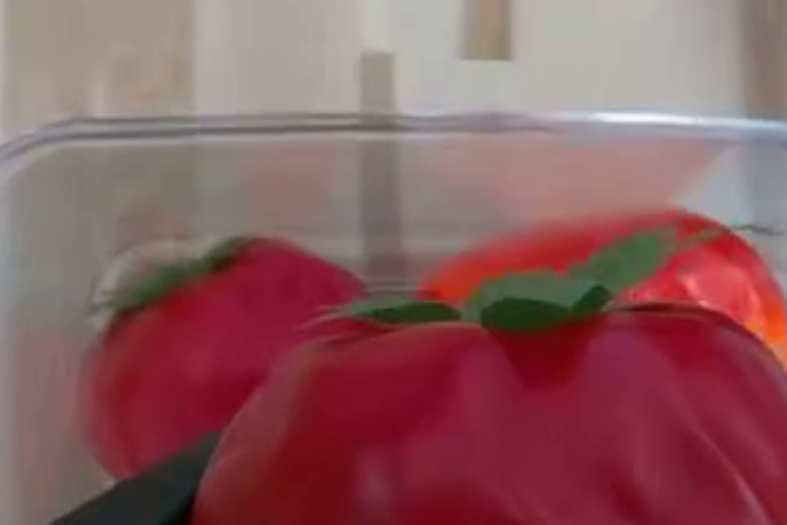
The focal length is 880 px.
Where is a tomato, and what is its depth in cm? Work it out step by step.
Pixel: (215, 312)
Edge pixels: (88, 438), (293, 245)
Apparent size = sqrt((293 - 88)^2 + (438 - 245)^2) = 282 px
Physical size: about 5.4 cm
Distance from the camera = focal length * physical size / apparent size = 880 * 5.4 / 282 = 16.9 cm
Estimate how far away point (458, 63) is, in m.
0.244
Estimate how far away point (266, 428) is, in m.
0.076
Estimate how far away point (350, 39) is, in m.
0.237
